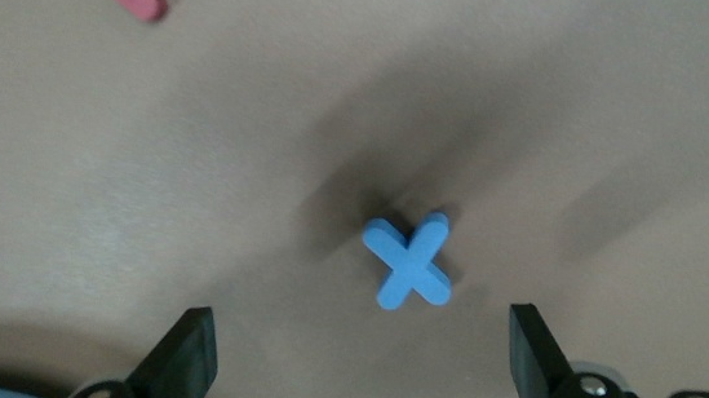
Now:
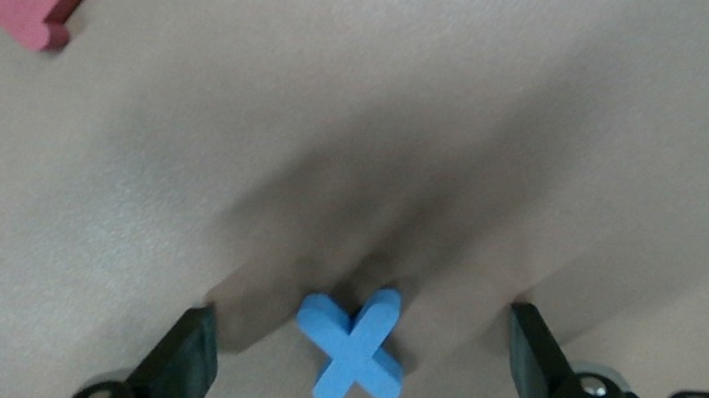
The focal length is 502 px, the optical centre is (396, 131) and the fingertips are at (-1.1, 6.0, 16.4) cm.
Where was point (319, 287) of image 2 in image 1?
[379, 212]
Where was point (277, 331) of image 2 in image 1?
[345, 246]
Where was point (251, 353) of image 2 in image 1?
[325, 264]
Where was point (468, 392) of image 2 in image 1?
[507, 295]
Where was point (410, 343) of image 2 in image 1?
[457, 255]
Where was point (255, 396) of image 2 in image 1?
[328, 301]
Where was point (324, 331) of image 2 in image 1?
[385, 247]
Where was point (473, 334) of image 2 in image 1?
[510, 247]
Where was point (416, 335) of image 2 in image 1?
[462, 249]
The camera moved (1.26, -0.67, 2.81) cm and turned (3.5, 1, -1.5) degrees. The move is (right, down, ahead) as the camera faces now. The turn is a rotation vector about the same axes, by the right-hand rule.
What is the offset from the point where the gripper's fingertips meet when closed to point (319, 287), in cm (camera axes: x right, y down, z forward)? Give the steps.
Same point in image 1: (379, 212)
Lens distortion: small
Corrected for the turn = (379, 212) rotated by (-3.5, -1, 1.5) degrees = (367, 243)
Disparity in x = 367 - 319 = 48 px
Pixels from centre = 367 - 396 = -29 px
Depth = (focal length * move right - pixels from centre * move ahead) / disparity = (502 * 1.26 - (-29) * 2.81) / 48 = (632.52 - (-81.49)) / 48 = 714.01 / 48 = 14.9 cm
Right of the camera = (x - centre x) * depth / focal length = (319 - 396) * 14.9 / 502 = -2.3 cm
Down from the camera = (y - centre y) * depth / focal length = (287 - 131) * 14.9 / 502 = 4.6 cm
Offset = (right, down, depth) - fingertips = (-2.3, 4.6, 14.9) - (-1.1, 6.0, 16.4) = (-1.2, -1.4, -1.5) cm
Is that point where the fingertips would close? maybe
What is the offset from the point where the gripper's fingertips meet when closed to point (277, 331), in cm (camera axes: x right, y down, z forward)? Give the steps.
Same point in image 1: (345, 246)
Lens distortion: small
Corrected for the turn = (345, 246) rotated by (-3.5, -1, 1.5) degrees = (332, 278)
Disparity in x = 332 - 277 = 55 px
Pixels from centre = 332 - 396 = -64 px
Depth = (focal length * move right - pixels from centre * move ahead) / disparity = (502 * 1.26 - (-64) * 2.81) / 55 = (632.52 - (-179.84)) / 55 = 812.36 / 55 = 14.8 cm
Right of the camera = (x - centre x) * depth / focal length = (277 - 396) * 14.8 / 502 = -3.5 cm
Down from the camera = (y - centre y) * depth / focal length = (331 - 131) * 14.8 / 502 = 5.9 cm
Offset = (right, down, depth) - fingertips = (-3.5, 5.9, 14.8) - (-1.1, 6.0, 16.4) = (-2.4, -0.1, -1.6) cm
Is that point where the fingertips would close? maybe
